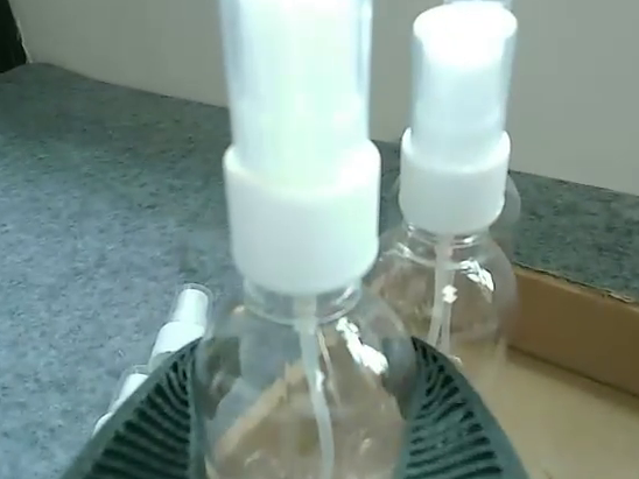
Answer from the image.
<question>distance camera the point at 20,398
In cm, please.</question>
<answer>21.4 centimeters</answer>
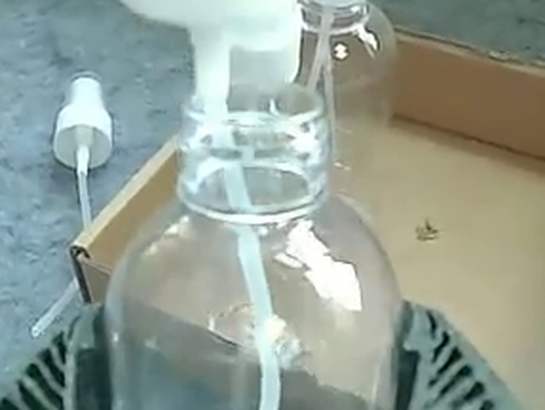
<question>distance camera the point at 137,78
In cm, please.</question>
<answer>38.6 centimeters</answer>
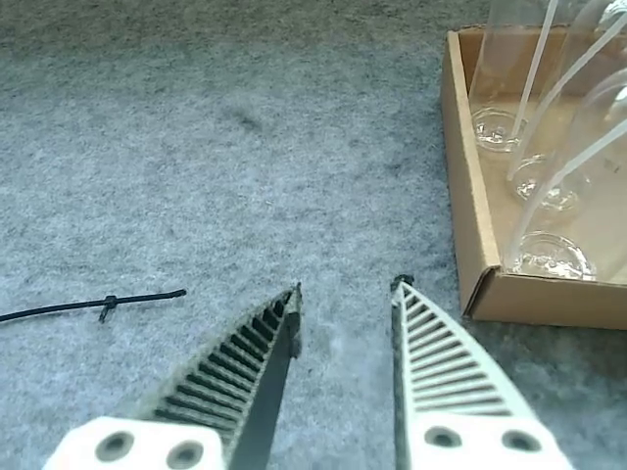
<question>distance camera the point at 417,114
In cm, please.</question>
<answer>26.1 centimeters</answer>
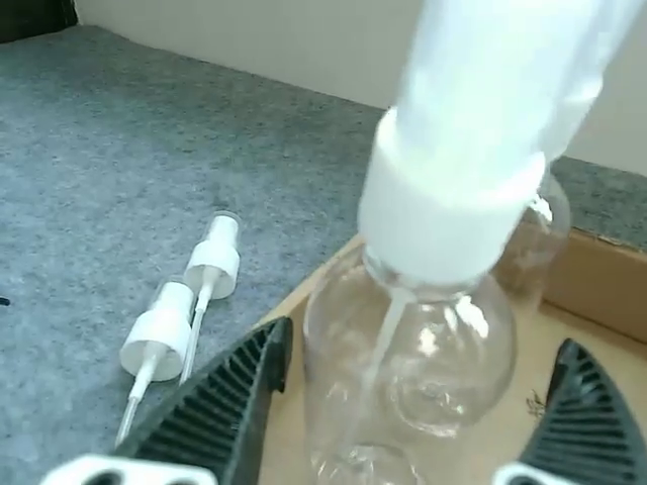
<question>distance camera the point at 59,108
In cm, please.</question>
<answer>37.0 centimeters</answer>
